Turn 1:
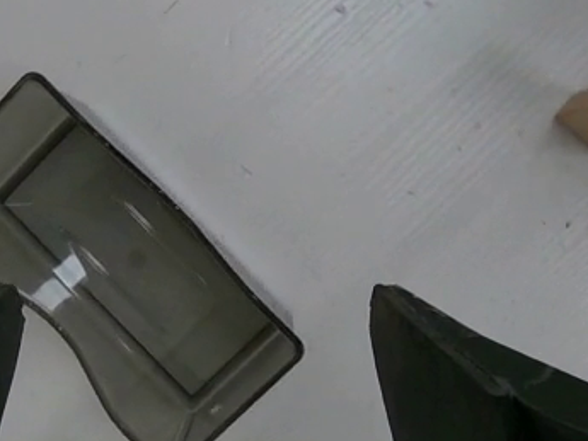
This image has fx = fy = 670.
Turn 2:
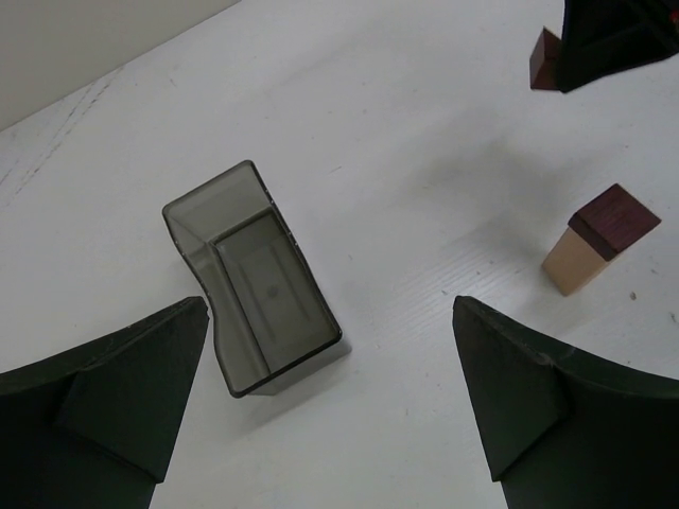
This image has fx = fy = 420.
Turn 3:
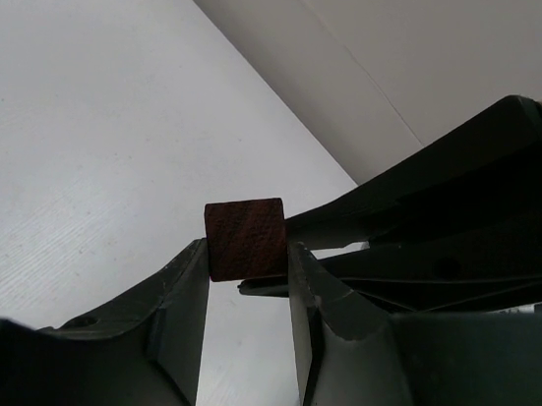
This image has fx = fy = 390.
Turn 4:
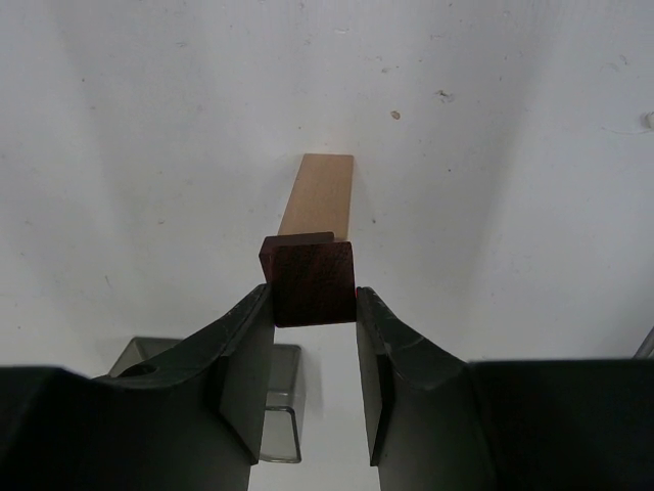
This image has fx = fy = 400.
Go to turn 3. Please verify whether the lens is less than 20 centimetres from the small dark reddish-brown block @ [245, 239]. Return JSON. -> {"value": true}
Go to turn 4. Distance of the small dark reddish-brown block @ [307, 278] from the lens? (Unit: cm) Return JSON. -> {"value_cm": 14.5}
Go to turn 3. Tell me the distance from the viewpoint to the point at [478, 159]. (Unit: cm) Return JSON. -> {"value_cm": 13.8}
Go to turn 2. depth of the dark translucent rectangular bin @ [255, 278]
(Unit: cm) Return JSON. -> {"value_cm": 35.1}
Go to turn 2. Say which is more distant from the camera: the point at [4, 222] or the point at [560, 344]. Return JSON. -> {"value": "point at [4, 222]"}
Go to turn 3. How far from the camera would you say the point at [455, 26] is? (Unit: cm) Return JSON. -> {"value_cm": 63.3}
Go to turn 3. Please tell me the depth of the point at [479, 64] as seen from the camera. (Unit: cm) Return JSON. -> {"value_cm": 64.8}
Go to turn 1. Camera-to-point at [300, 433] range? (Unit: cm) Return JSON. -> {"value_cm": 33.2}
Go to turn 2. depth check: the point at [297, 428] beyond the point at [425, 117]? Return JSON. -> {"value": false}
